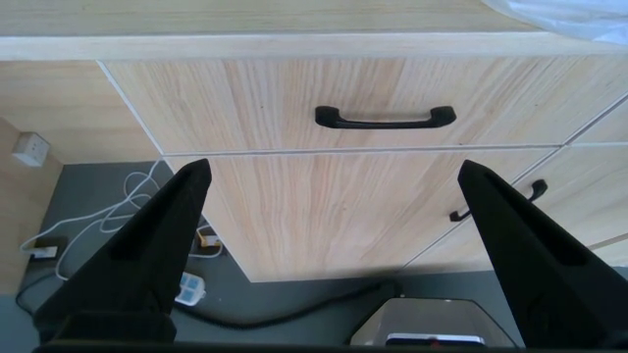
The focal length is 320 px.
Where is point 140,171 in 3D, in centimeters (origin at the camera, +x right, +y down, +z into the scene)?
(-56.7, -2.7, 105.6)

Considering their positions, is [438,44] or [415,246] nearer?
[438,44]

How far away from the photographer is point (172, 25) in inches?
8.17

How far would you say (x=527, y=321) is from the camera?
0.296ft

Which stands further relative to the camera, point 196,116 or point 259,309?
point 259,309

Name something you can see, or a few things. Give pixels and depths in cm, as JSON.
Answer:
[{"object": "black handle", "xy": [385, 125], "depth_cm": 28.2}]

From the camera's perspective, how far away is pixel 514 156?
0.37 m

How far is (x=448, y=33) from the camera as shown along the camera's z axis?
219 mm

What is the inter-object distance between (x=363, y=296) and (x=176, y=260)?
916 mm

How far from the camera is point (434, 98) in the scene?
0.907 feet

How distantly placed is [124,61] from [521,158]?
1.336ft

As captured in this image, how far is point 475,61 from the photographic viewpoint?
9.52 inches

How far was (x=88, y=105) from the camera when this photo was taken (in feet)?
2.76

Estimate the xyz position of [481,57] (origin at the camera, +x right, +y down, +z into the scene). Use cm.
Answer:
(12.3, -9.0, 23.9)

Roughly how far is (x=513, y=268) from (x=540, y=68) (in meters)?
0.23

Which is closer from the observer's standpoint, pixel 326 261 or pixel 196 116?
pixel 196 116

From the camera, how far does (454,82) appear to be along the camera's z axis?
0.856 feet

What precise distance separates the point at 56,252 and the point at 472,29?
114.8 centimetres
